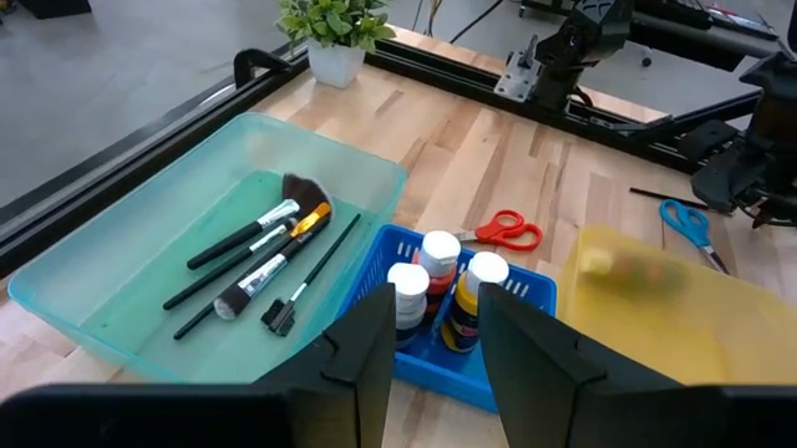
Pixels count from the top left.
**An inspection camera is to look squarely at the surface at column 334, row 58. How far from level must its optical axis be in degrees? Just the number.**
19

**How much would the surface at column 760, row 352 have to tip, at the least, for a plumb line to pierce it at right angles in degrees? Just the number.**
87

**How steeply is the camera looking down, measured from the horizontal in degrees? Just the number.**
46

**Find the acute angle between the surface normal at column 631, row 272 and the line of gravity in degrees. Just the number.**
87

